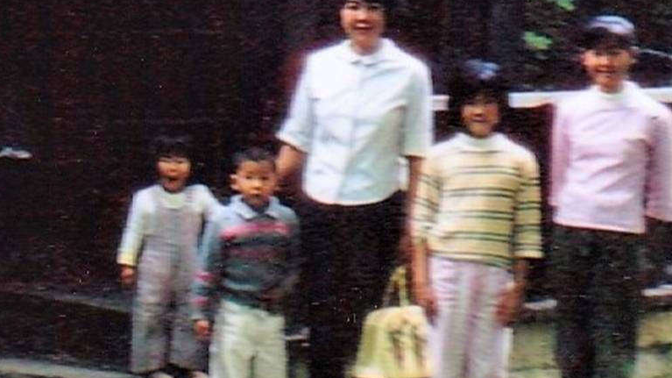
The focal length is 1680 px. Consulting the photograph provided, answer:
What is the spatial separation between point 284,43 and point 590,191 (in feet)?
5.17

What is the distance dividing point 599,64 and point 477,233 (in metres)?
0.72

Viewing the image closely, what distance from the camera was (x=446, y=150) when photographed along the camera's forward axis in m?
5.73

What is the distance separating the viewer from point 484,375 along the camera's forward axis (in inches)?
226

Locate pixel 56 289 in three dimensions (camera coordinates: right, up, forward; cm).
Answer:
(-123, -44, 744)

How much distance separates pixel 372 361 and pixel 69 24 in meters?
3.06

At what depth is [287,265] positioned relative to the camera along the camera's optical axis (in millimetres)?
5884

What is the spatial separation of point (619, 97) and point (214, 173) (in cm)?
257

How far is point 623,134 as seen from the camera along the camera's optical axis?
576 cm

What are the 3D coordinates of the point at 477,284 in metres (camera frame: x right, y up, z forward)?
(0.48, -0.33, 5.71)

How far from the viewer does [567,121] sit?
592cm

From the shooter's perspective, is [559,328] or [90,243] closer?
[559,328]

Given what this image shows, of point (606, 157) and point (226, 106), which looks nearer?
point (606, 157)

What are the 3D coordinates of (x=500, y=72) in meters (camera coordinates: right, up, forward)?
(0.56, 0.40, 5.71)

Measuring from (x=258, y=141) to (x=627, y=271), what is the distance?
184 centimetres

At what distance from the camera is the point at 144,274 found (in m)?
6.37

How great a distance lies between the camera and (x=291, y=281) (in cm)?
591

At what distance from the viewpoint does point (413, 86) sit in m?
5.77

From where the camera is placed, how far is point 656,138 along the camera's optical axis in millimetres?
5773

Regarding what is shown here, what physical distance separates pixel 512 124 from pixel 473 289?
5.18 feet

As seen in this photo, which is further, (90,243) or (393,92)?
(90,243)
